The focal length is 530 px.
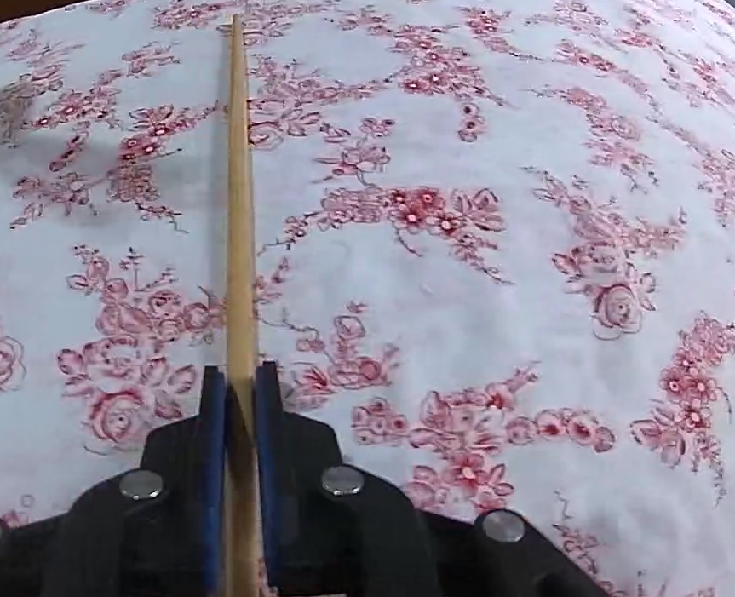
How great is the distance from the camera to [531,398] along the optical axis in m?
0.14

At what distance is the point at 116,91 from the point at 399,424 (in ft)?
0.61

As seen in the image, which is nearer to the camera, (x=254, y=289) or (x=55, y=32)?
(x=254, y=289)

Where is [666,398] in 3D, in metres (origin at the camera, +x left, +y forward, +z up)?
(-0.092, 0.138, -0.031)

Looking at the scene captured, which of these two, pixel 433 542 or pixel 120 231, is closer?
pixel 433 542

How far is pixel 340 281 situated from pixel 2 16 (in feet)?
4.54

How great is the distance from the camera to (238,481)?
0.369ft

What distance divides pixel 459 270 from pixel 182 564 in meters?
0.12

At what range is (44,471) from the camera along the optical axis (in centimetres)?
11.0

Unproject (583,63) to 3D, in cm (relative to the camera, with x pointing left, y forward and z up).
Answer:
(-12.2, 24.3, 11.8)

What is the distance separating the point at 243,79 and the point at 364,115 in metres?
0.05

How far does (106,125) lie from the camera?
187mm

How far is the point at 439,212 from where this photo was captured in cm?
17.1

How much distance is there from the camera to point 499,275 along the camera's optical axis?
15.8 centimetres

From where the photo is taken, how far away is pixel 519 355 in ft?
0.47

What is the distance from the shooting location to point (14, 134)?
0.18m

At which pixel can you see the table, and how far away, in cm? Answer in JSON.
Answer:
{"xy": [624, 175], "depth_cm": 19.2}

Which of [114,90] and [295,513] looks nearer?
[295,513]
